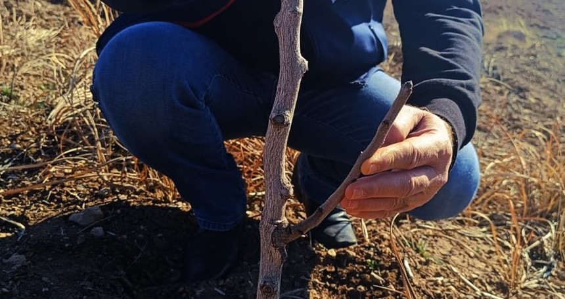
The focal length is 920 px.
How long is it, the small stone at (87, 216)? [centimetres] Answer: about 4.9 centimetres
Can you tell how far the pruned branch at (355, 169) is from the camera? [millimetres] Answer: about 870 millimetres
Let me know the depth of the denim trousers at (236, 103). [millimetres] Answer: about 1210 millimetres
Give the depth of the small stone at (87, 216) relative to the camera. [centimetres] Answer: about 127.7 centimetres
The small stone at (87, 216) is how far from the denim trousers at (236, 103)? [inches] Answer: about 10.5 inches
